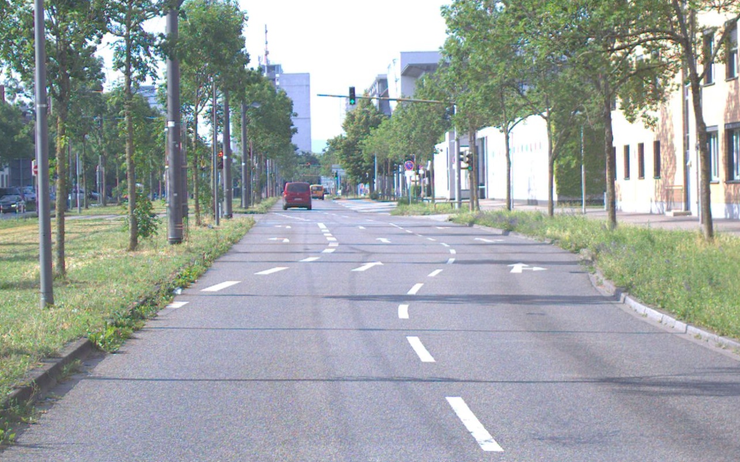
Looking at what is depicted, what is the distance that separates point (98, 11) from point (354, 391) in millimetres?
14553

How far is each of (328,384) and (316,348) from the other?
3479 millimetres

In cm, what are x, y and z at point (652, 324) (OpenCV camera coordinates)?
(334, 109, 2369)

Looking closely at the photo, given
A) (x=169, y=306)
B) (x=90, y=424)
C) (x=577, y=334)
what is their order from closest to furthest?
(x=90, y=424) → (x=577, y=334) → (x=169, y=306)

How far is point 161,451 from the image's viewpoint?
1174 cm

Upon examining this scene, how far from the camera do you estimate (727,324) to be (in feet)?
69.2

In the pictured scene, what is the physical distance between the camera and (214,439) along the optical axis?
12.4m

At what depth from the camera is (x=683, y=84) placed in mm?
65977

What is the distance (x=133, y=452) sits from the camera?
1164 cm

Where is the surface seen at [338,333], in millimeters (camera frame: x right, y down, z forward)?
(-325, 1075, 21005)

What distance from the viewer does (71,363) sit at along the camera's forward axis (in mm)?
15791

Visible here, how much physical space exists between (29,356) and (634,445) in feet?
18.1

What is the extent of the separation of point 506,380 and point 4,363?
4.05 metres

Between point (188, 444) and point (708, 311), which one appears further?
point (708, 311)

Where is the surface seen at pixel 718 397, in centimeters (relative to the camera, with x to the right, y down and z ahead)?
(265, 126, 1527)

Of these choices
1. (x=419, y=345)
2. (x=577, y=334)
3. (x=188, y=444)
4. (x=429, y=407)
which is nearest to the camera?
(x=188, y=444)

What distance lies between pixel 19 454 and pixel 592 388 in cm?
569

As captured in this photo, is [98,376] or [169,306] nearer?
[98,376]

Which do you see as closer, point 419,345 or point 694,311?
point 419,345

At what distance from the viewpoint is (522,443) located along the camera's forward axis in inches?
486

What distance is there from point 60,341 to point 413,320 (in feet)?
22.6

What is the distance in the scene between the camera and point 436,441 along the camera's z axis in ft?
40.3

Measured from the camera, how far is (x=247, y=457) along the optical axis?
1149 cm
